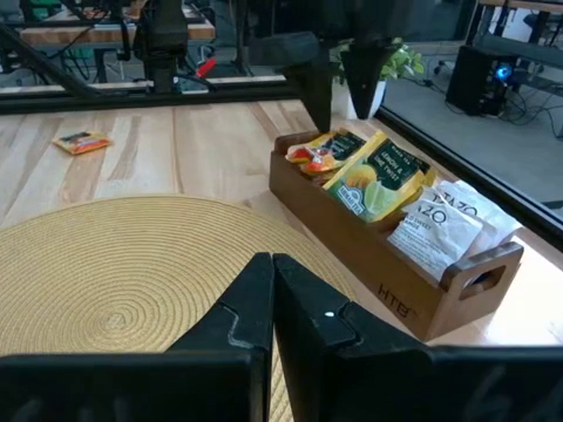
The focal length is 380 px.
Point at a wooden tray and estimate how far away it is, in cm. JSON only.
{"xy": [435, 306], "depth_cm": 25.8}
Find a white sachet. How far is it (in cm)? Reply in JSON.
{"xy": [435, 233], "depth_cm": 27.6}
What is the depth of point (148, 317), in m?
0.286
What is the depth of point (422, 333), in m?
0.272
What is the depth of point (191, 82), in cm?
77.1
